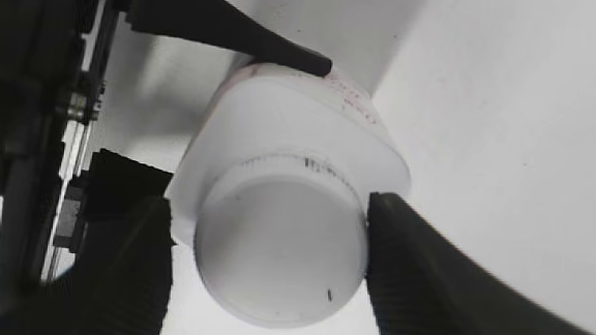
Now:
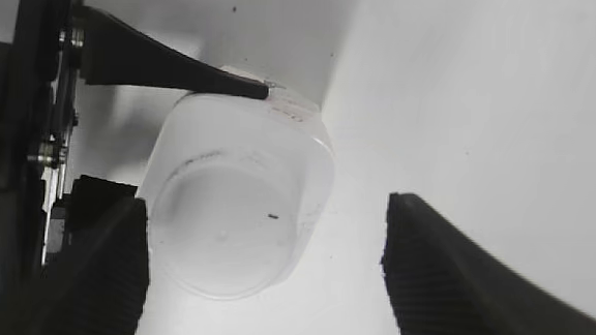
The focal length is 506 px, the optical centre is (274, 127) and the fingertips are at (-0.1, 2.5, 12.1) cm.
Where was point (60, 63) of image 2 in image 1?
[100, 11]
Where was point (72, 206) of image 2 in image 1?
[90, 186]
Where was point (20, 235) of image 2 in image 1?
[31, 206]
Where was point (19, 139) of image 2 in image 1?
[44, 96]
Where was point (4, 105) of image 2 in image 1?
[32, 57]
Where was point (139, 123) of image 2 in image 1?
[171, 92]
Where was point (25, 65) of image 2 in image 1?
[62, 5]
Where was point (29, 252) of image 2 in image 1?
[38, 224]
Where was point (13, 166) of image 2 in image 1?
[35, 130]
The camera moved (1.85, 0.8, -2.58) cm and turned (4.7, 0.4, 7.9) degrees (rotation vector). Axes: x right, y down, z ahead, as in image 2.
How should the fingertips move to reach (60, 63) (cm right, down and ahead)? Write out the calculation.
Match in image 1: (100, 11)
Lens distortion: small
Corrected for the turn = (100, 11) rotated by (-4.7, -0.4, -7.9) degrees = (87, 78)
Disparity in x = 87 - 60 = 27 px
Pixels from centre = 87 - 274 = -187 px
Depth = (focal length * move right - pixels from centre * move ahead) / disparity = (506 * 1.85 - (-187) * (-2.58)) / 27 = (936.1 - 482.46) / 27 = 453.64 / 27 = 16.8 cm
Right of the camera = (x - centre x) * depth / focal length = (60 - 274) * 16.8 / 506 = -7.1 cm
Down from the camera = (y - centre y) * depth / focal length = (63 - 127) * 16.8 / 506 = -2.1 cm
From the fingertips = (right, down, depth) - fingertips = (-7.1, -2.1, 16.8) - (-0.1, 2.5, 12.1) = (-7.0, -4.6, 4.7) cm
Would the fingertips close on that exact spot? no
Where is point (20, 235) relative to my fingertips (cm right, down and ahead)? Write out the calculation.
Match in image 1: (31, 206)
Lens distortion: small
Corrected for the turn = (31, 206) rotated by (-4.7, -0.4, -7.9) degrees = (38, 283)
Disparity in y = 283 - 235 = 48 px
Pixels from centre = 283 - 127 = 156 px
Depth = (focal length * move down - pixels from centre * move ahead) / disparity = (506 * 0.8 - 156 * (-2.58)) / 48 = (404.8 - (-402.48)) / 48 = 807.28 / 48 = 16.8 cm
Right of the camera = (x - centre x) * depth / focal length = (20 - 274) * 16.8 / 506 = -8.4 cm
Down from the camera = (y - centre y) * depth / focal length = (235 - 127) * 16.8 / 506 = 3.6 cm
From the fingertips = (right, down, depth) - fingertips = (-8.4, 3.6, 16.8) - (-0.1, 2.5, 12.1) = (-8.3, 1.1, 4.7) cm
Would the fingertips close on that exact spot? no
